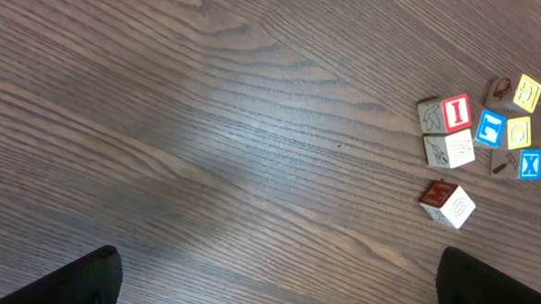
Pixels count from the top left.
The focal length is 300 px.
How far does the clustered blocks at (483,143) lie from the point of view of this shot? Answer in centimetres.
28 cm
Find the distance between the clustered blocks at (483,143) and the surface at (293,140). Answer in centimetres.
18 cm
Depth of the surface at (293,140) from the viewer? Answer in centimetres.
26 cm
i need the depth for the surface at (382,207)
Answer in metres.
0.29 m
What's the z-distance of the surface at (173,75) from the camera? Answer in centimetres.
24 cm
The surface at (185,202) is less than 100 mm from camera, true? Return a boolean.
false
